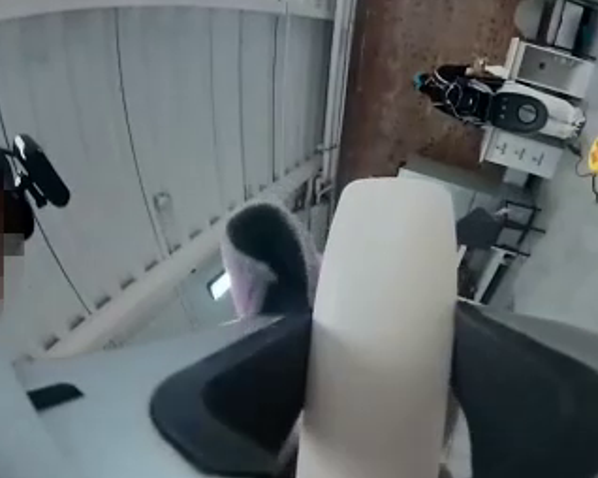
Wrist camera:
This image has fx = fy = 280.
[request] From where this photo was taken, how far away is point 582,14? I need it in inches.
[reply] About 46.3 inches.
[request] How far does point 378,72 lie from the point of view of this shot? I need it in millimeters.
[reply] About 2834 millimeters.
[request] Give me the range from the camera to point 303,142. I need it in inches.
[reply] About 143.7 inches.
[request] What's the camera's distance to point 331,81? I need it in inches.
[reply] About 112.5 inches.
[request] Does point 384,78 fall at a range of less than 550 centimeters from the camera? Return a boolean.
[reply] True
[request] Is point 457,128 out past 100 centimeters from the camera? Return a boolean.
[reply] True
